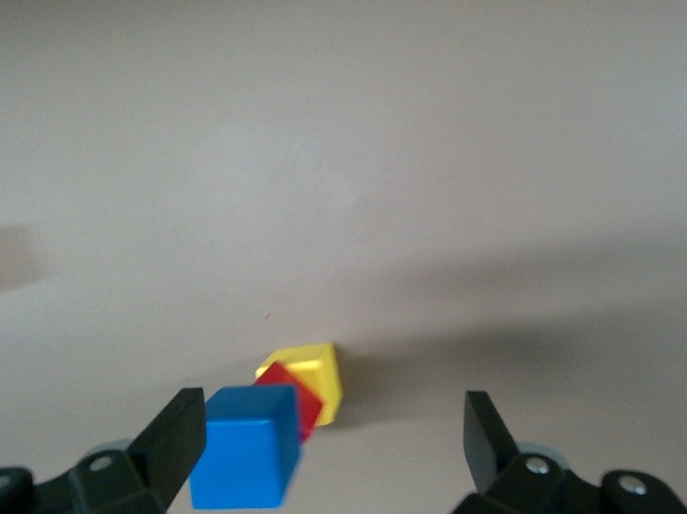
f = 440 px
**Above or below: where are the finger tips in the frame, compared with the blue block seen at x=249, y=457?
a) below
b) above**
b

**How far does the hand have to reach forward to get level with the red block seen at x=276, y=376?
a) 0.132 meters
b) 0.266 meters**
a

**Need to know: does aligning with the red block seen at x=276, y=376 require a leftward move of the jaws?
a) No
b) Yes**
b

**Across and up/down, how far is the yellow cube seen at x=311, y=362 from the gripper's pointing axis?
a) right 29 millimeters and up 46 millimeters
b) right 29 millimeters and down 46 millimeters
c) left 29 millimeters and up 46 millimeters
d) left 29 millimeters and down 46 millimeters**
d

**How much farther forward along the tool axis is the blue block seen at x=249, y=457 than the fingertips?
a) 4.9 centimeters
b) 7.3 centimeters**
a

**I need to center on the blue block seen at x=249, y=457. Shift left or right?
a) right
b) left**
b

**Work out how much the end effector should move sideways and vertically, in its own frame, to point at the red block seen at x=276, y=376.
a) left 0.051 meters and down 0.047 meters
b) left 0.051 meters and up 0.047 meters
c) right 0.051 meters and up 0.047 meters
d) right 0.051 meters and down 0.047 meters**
a

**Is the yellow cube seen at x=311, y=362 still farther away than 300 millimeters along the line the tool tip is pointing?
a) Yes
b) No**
b

